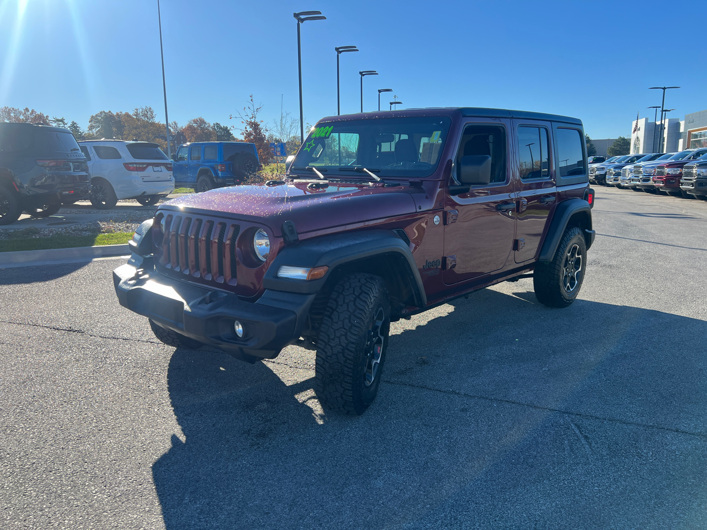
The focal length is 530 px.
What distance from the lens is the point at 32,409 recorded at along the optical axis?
3.36m

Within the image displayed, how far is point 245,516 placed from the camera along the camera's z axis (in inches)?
94.2

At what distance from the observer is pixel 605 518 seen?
7.81 ft

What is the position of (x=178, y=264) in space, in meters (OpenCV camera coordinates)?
(-1.12, 0.00, 3.39)

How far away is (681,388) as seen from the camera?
12.2ft

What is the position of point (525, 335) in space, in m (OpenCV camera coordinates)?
(1.57, 0.65, 4.84)

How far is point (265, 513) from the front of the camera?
2.41 meters

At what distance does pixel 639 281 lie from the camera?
22.7ft

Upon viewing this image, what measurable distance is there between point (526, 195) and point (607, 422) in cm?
222

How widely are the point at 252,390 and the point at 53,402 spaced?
127 cm

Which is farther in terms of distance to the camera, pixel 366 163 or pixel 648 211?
pixel 648 211

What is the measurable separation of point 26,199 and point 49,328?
24.8ft

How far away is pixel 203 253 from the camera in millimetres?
3197

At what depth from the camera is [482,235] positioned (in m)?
4.30

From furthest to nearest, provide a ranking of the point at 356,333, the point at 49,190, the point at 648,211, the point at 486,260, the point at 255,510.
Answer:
the point at 648,211
the point at 49,190
the point at 486,260
the point at 356,333
the point at 255,510

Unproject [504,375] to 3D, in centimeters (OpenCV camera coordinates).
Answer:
(113, 82, 395)

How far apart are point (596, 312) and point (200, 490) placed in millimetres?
4488

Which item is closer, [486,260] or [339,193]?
[339,193]

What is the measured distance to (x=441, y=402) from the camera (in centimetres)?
352

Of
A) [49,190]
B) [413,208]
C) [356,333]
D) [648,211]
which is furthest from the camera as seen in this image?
[648,211]

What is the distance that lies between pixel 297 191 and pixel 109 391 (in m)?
1.87

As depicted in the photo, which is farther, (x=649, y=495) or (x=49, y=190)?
(x=49, y=190)

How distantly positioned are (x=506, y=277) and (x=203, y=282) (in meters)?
2.84
